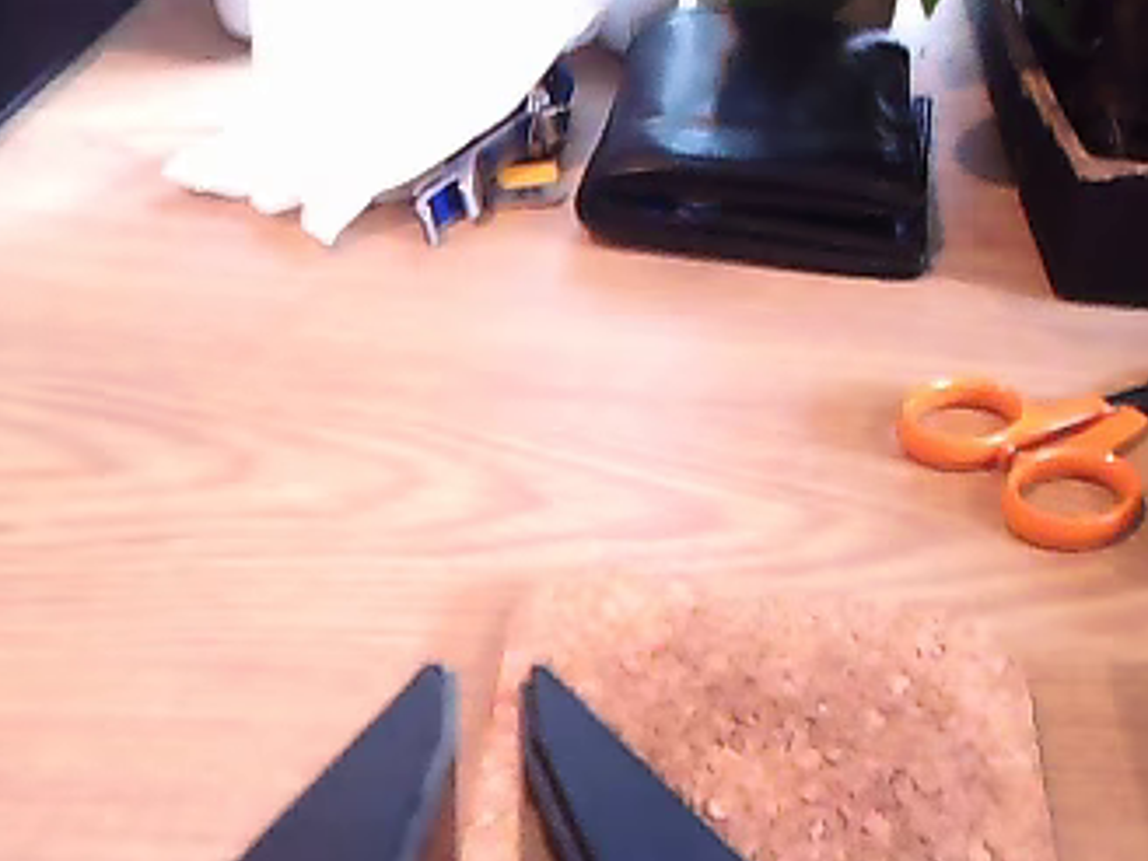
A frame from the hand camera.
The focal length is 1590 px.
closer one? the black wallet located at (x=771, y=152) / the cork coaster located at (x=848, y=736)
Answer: The cork coaster
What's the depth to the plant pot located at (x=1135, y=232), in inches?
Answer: ~15.7 in
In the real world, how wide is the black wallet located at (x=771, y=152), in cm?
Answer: ~8.6 cm
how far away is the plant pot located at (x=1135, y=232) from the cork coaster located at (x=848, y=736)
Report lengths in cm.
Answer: ~17.2 cm
